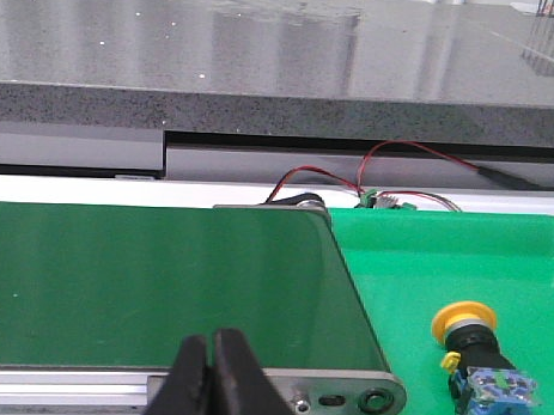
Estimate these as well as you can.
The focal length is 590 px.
Operator: How far forward is the button, measured from the fingertips along where the gripper points?
A) 11.1 centimeters
B) 17.7 centimeters
Robot: B) 17.7 centimeters
Operator: With 20 centimeters more along my pointing direction, would I still be short of the green tray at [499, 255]?
A) No
B) Yes
Robot: B) Yes
Operator: Relative to the hand, does the button fall on the left or right?
A) left
B) right
Robot: B) right
Operator: How much do the fingers need to go left or right to get in line with the green tray?
A) right by 22.6 centimeters
B) left by 22.6 centimeters
Robot: A) right by 22.6 centimeters
